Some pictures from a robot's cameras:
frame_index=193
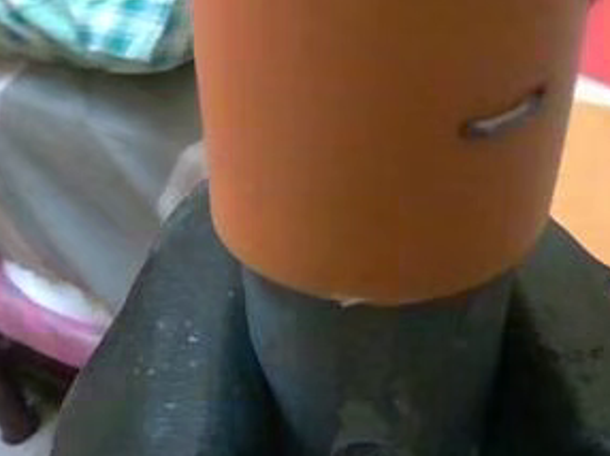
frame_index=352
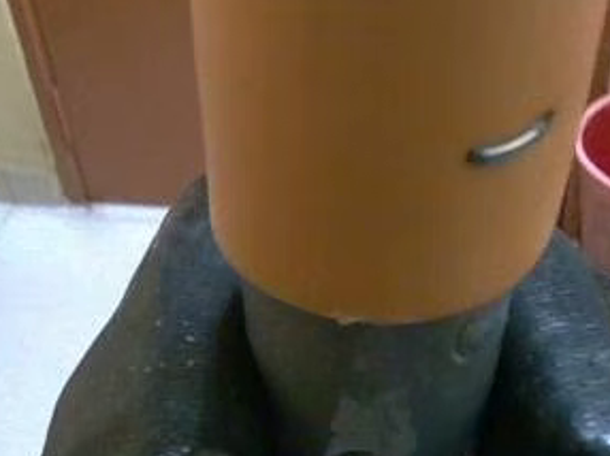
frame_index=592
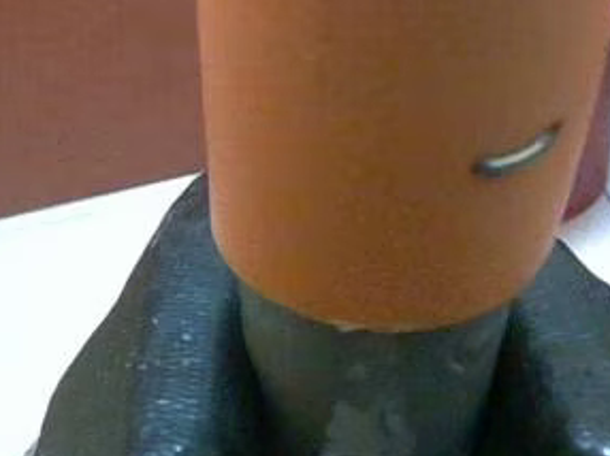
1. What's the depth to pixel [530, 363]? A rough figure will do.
66 millimetres
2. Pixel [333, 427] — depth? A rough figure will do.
66 millimetres
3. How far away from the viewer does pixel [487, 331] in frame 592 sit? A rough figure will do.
63 millimetres
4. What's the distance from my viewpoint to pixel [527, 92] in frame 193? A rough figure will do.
61 millimetres
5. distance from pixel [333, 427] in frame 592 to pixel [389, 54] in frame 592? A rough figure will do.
28 millimetres
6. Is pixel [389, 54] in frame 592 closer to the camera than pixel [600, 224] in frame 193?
Yes
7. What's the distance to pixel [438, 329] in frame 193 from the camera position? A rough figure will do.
62 millimetres
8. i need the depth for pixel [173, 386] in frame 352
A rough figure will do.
62 millimetres
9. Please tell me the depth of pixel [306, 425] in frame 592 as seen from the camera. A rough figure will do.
67 millimetres
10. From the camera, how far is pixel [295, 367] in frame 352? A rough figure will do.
64 millimetres
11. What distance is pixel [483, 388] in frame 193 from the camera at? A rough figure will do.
69 millimetres
